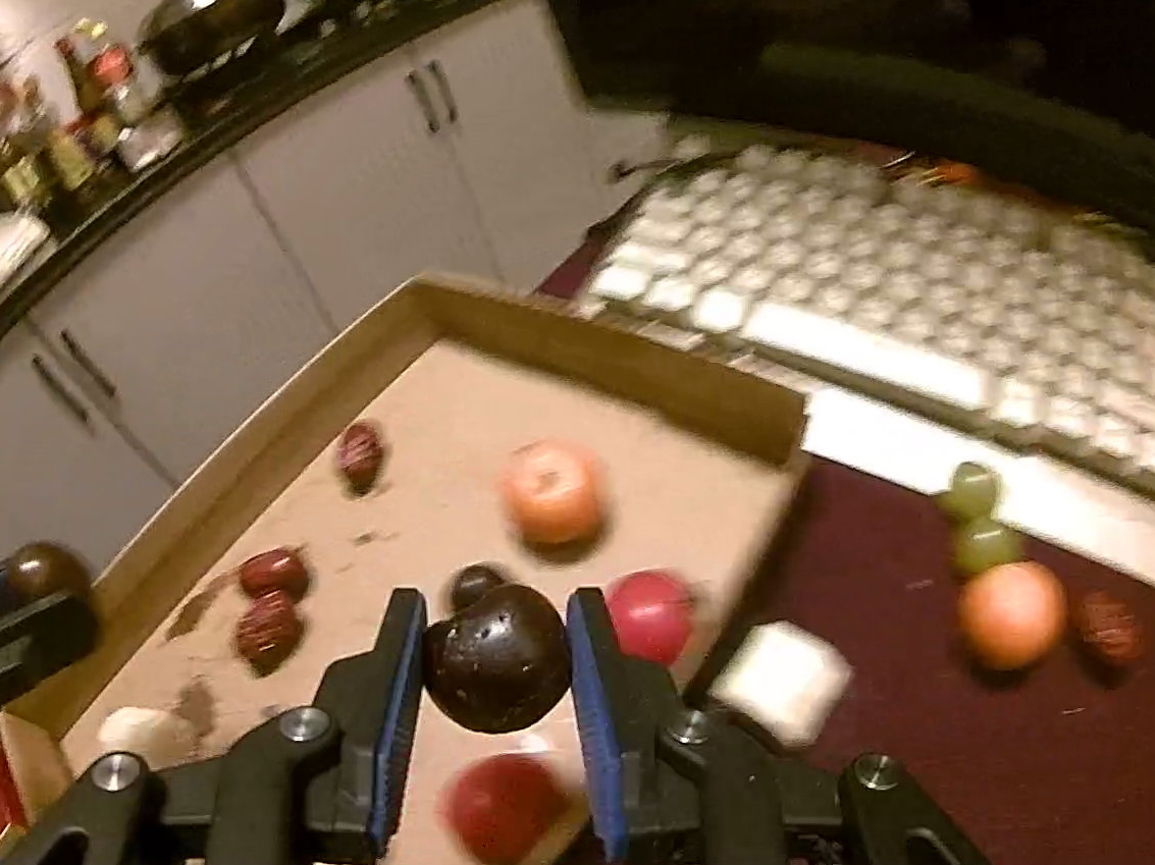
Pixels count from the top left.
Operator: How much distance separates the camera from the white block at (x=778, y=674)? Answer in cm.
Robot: Its depth is about 15.1 centimeters.
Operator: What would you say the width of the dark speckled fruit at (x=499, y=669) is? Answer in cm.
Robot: Maybe 2.7 centimeters.
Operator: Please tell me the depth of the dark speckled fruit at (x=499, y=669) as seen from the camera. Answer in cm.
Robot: Looks like 10.2 centimeters.
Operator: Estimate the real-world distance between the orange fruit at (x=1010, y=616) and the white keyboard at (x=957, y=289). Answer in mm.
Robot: I'd say 143 millimeters.
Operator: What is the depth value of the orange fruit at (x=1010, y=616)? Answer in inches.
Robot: 5.2 inches from the camera.
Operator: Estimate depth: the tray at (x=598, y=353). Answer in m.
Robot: The depth is 0.252 meters.
